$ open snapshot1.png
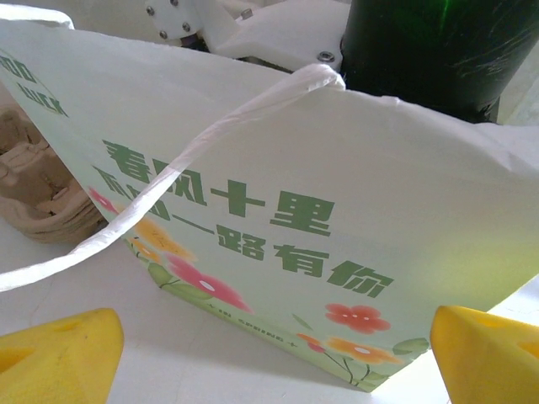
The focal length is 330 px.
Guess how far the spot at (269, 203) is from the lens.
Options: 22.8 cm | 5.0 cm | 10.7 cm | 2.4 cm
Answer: 10.7 cm
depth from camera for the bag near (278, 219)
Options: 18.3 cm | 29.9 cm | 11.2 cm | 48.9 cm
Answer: 11.2 cm
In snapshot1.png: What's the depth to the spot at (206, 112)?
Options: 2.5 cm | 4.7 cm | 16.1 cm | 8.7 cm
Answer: 8.7 cm
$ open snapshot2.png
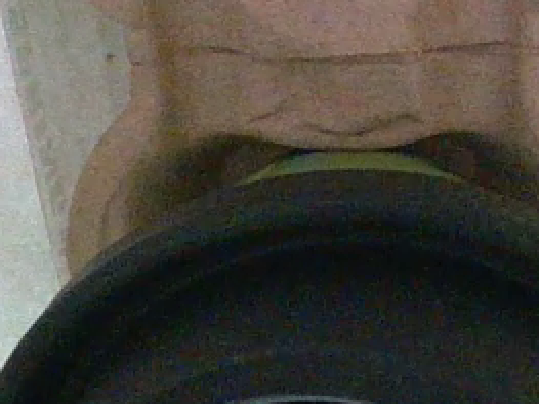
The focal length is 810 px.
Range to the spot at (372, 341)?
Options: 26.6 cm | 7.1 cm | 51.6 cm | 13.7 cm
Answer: 7.1 cm
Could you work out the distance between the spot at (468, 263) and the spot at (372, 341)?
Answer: 1.9 cm.
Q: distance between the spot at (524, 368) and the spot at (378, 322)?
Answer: 1.5 cm.
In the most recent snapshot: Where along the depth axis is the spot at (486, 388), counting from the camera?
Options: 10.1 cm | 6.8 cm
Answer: 6.8 cm
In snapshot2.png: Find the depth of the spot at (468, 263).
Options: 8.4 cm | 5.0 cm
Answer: 8.4 cm
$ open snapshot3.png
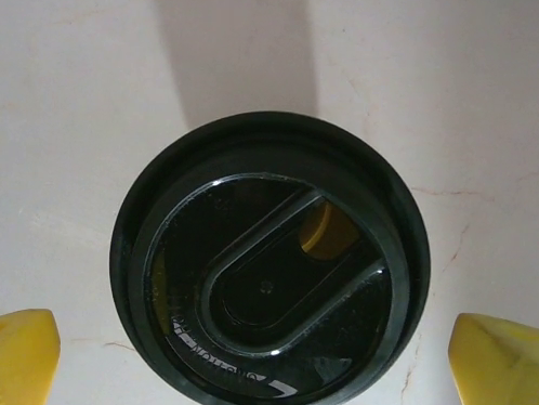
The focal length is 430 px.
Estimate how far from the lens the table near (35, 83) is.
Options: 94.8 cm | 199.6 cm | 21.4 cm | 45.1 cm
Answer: 21.4 cm
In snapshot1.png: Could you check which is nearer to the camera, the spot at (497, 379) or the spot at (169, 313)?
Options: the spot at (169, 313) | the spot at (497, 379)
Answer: the spot at (497, 379)
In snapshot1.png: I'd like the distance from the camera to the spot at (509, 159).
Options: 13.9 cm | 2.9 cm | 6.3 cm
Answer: 6.3 cm
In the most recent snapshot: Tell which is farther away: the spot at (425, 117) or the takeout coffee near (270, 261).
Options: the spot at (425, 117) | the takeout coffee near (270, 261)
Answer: the spot at (425, 117)
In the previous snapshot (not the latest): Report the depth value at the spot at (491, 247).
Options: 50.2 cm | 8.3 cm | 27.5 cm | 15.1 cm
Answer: 8.3 cm
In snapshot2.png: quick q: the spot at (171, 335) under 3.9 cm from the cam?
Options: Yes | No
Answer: No
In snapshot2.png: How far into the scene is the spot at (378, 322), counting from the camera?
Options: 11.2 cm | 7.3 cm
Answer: 7.3 cm
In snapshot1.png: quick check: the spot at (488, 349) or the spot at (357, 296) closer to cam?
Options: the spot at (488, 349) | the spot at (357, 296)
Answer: the spot at (488, 349)
